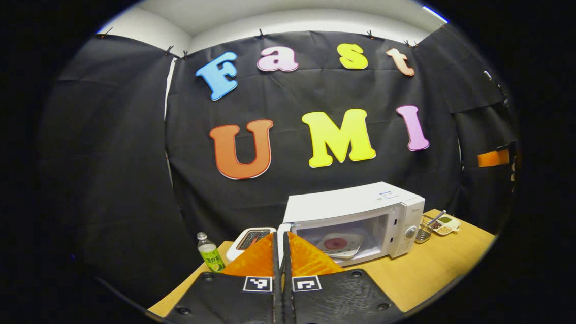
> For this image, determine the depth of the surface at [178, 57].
Estimated at 63.9 centimetres.
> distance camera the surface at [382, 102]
Roughly 70.5 centimetres from the viewpoint.
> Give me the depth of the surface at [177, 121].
It's roughly 64.1 centimetres from the lens.
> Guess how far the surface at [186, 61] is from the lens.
The depth is 65.8 centimetres.
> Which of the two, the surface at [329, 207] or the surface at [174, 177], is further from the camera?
The surface at [174, 177] is further away.
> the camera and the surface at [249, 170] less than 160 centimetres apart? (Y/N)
Y
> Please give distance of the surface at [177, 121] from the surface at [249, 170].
About 46.7 centimetres, straight-line.
